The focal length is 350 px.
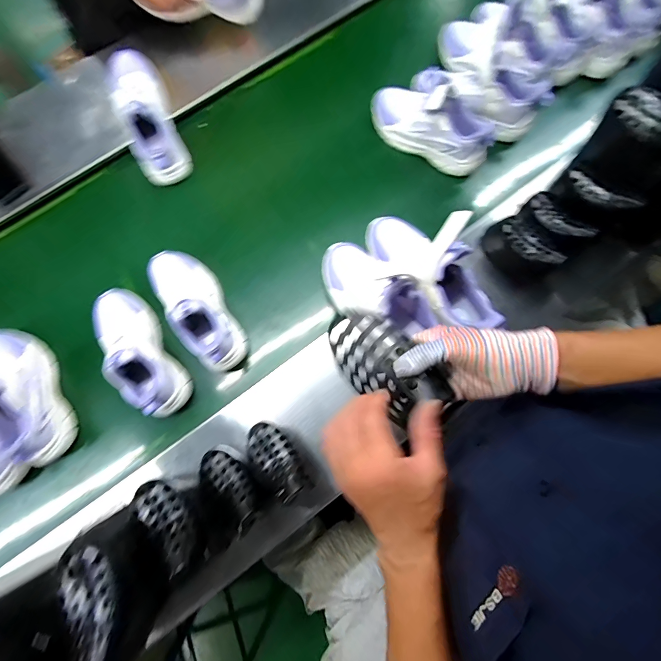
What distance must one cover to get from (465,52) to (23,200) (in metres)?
0.974

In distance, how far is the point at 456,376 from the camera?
377 mm

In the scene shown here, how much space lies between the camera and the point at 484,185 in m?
0.837

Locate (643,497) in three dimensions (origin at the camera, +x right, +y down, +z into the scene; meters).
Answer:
(0.180, 0.096, 0.203)

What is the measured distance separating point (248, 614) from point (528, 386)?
1.386m

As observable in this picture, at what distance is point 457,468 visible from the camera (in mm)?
364

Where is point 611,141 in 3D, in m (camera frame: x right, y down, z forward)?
(0.456, -0.308, 0.573)

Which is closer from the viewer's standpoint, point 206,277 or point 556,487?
point 556,487

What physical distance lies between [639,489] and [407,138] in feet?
2.336

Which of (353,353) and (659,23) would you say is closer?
(353,353)

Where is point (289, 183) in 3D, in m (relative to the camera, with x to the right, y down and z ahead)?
(-0.087, -0.315, 0.753)

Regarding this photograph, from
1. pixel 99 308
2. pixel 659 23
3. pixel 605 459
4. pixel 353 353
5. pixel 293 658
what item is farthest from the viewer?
pixel 293 658

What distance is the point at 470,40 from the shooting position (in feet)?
2.406

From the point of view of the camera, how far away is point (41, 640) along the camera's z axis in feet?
1.317

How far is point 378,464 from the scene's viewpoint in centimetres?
31.2

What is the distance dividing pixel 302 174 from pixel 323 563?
1.058 metres

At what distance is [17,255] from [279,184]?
59.4 cm

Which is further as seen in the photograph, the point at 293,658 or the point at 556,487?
the point at 293,658

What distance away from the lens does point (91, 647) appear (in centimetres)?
37.7

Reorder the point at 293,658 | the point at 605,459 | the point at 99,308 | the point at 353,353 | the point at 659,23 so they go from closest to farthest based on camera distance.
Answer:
the point at 605,459 → the point at 353,353 → the point at 99,308 → the point at 659,23 → the point at 293,658

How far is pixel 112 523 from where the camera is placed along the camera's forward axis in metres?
0.523

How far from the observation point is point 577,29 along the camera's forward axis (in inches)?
28.36

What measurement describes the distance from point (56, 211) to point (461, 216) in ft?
2.677
